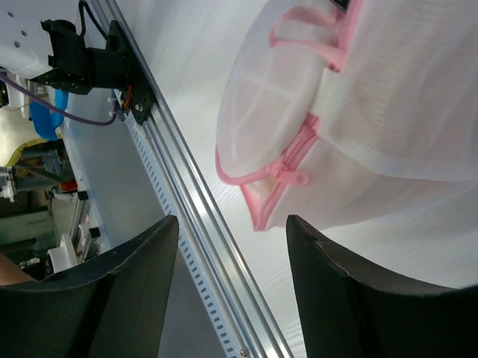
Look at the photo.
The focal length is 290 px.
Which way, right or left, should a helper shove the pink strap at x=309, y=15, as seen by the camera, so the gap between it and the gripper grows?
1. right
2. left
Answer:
1
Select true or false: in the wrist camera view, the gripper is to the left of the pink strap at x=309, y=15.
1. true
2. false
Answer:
1
